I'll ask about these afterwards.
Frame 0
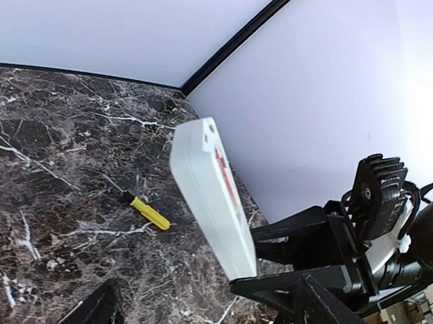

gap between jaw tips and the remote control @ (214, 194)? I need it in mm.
42 millimeters

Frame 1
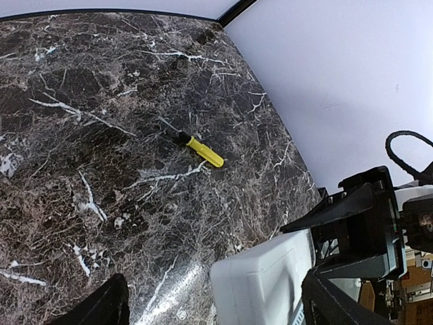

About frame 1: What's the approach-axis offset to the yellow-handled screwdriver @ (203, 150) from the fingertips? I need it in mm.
318 millimeters

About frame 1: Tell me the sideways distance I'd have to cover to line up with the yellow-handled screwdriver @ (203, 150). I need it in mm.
Left: 17 millimeters

